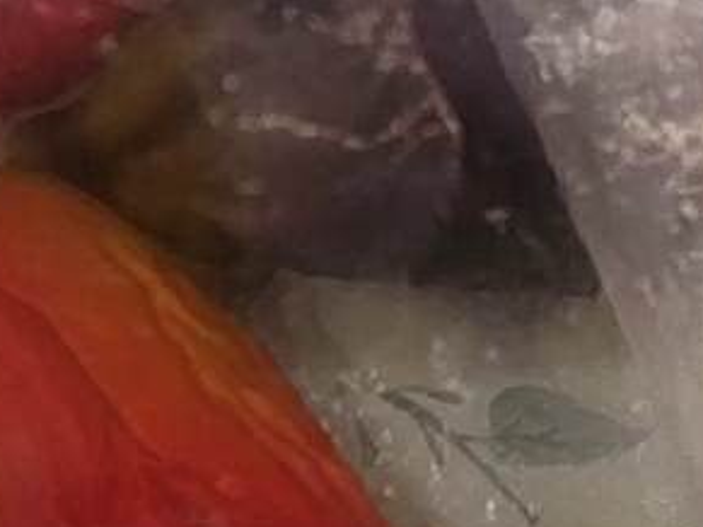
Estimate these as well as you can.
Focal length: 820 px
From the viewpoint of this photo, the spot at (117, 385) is 91 millimeters away.
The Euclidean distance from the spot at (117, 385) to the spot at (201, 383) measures 10 millimeters.
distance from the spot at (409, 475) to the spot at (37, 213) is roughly 70 millimeters
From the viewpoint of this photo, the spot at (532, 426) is 135 millimeters away.
